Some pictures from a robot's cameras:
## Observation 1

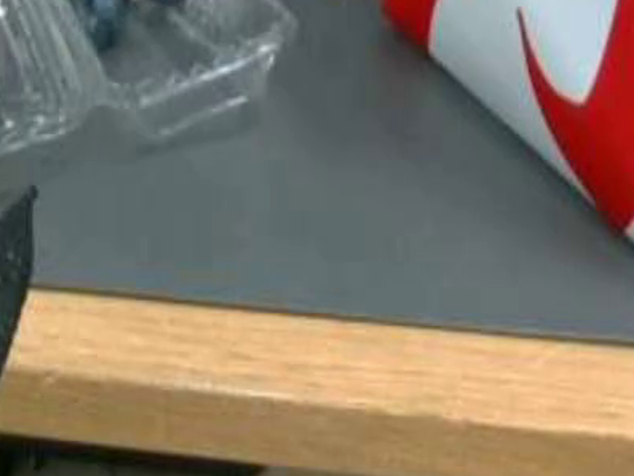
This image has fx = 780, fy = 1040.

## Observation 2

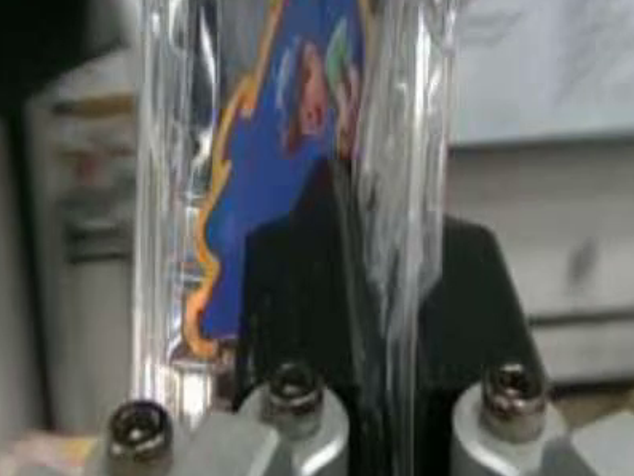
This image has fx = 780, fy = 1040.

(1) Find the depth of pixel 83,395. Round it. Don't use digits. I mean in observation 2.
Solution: One hundred seventy centimetres.
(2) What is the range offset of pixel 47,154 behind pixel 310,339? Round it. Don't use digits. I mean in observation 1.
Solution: Eight centimetres.
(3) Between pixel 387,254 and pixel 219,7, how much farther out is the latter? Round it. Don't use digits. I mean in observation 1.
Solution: Twelve centimetres.
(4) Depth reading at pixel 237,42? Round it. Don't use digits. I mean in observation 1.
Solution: Forty-three centimetres.
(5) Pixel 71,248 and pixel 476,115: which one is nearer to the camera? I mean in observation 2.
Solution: Pixel 71,248.
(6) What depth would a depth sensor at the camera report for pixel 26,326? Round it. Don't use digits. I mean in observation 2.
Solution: One hundred thirty-five centimetres.
